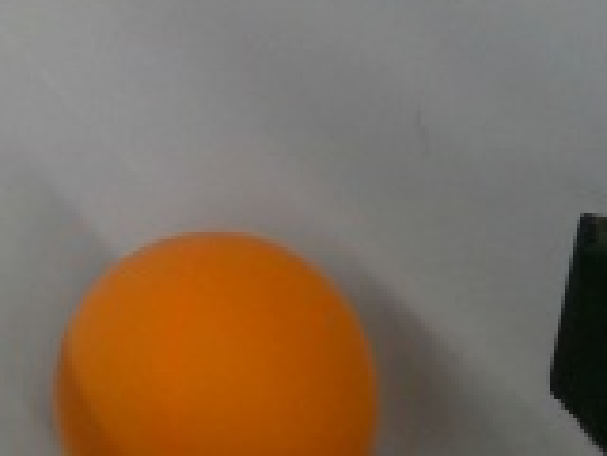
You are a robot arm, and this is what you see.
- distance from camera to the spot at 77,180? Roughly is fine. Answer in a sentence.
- The camera sees the spot at 77,180 at a depth of 13 centimeters.
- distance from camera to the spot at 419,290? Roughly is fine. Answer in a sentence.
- The camera sees the spot at 419,290 at a depth of 13 centimeters.
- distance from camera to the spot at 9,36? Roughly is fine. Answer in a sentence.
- The camera sees the spot at 9,36 at a depth of 13 centimeters.
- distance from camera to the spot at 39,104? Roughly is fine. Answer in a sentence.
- The camera sees the spot at 39,104 at a depth of 13 centimeters.
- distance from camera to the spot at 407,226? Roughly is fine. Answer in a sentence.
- The camera sees the spot at 407,226 at a depth of 13 centimeters.
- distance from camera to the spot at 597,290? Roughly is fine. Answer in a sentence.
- The camera sees the spot at 597,290 at a depth of 9 centimeters.
